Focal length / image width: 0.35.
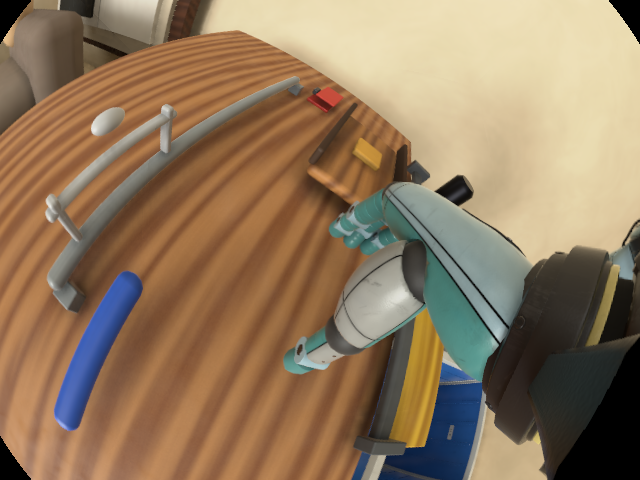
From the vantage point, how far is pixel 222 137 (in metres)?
0.27

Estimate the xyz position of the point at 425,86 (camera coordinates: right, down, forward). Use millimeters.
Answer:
(428, -623, 700)

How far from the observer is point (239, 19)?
641mm

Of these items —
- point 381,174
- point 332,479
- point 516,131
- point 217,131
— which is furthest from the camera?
point 516,131

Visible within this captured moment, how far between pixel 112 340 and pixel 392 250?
0.582ft

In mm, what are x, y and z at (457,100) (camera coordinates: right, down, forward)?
(566, -575, 686)

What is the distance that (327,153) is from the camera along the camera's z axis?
0.972ft

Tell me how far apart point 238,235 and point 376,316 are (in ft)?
0.59

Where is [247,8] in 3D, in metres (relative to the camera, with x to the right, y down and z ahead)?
(-0.326, -1.040, 0.593)

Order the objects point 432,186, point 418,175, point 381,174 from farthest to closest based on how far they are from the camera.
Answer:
point 432,186 → point 418,175 → point 381,174

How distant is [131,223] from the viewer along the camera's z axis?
0.17m

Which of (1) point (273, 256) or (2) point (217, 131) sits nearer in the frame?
(1) point (273, 256)

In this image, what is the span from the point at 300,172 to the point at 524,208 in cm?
128.6

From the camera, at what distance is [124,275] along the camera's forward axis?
110 mm

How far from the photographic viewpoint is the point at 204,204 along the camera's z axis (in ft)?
0.72

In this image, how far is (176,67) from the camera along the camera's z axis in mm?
282

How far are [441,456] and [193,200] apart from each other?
3.549ft

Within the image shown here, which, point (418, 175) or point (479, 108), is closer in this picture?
point (418, 175)

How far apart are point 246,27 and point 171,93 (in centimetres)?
86.0

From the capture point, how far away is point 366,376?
0.23m

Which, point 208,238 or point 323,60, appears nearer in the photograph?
point 208,238

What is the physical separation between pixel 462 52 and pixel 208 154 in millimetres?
958

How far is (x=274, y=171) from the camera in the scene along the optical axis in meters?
0.29
